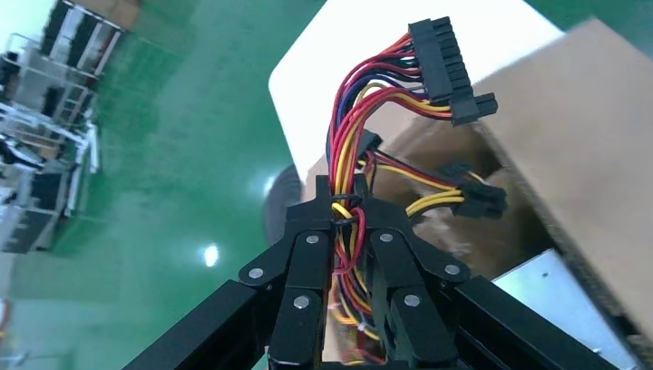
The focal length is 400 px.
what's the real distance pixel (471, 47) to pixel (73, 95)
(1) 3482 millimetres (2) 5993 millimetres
2
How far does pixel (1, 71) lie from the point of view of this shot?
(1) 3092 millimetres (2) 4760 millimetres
2
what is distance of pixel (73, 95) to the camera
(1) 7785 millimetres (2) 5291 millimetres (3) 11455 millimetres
2
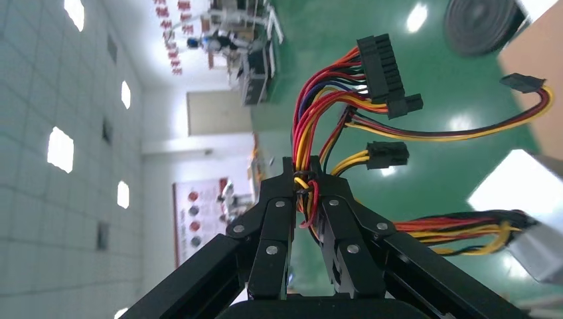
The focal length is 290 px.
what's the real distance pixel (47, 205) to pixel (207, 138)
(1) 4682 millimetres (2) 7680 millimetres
1
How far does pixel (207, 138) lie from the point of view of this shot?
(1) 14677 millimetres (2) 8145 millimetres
2
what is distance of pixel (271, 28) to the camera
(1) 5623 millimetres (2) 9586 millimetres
1
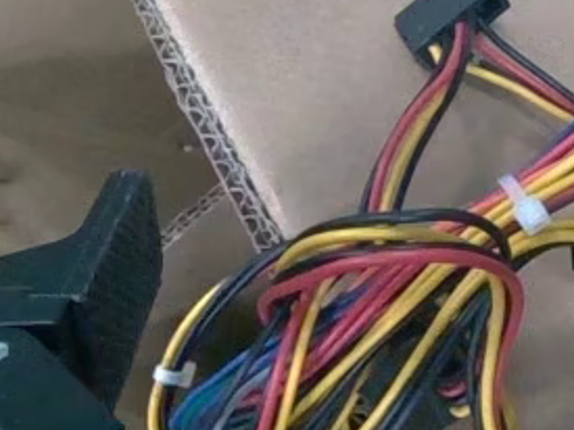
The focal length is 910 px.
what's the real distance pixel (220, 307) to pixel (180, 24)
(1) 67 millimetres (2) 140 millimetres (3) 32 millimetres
1
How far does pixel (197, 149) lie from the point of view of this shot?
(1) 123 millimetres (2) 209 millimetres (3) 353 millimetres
3
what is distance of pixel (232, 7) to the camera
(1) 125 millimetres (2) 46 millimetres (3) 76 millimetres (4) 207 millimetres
4
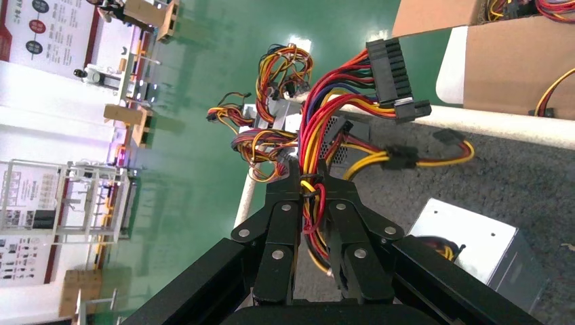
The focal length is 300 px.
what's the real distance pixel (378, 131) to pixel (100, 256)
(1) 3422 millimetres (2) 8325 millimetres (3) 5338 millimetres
2
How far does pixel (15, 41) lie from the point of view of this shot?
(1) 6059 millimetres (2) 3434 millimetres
1
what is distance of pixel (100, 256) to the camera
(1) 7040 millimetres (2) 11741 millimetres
1
